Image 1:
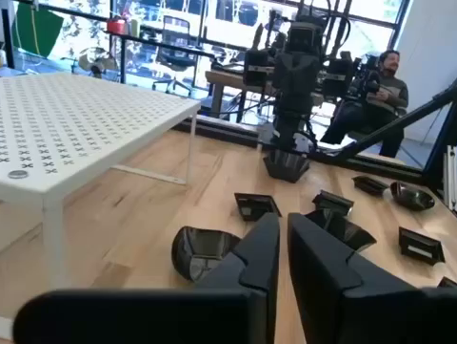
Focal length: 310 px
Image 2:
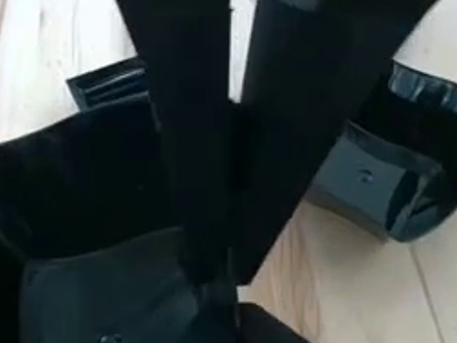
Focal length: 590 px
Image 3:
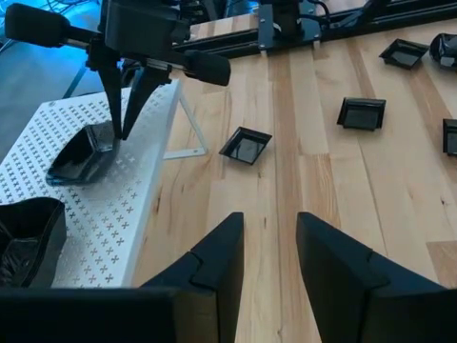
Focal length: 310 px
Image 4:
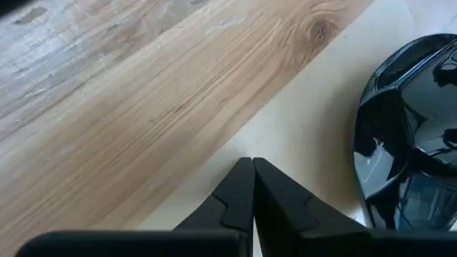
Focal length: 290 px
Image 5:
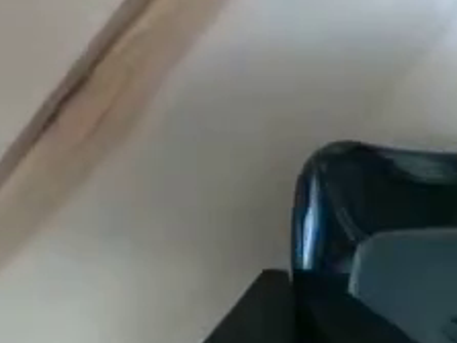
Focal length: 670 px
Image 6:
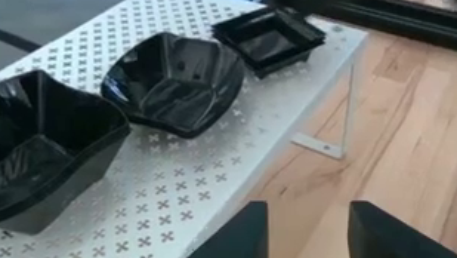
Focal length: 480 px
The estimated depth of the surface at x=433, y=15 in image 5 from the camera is 10.6 centimetres.
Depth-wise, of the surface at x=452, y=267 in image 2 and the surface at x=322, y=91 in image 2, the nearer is the surface at x=322, y=91 in image 2.
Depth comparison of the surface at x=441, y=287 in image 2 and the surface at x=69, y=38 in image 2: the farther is the surface at x=69, y=38 in image 2.
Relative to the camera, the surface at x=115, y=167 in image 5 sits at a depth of 10.3 centimetres.
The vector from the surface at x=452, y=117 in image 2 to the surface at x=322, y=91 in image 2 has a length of 20.0 centimetres.
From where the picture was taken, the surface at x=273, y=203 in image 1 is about 47.5 centimetres away.
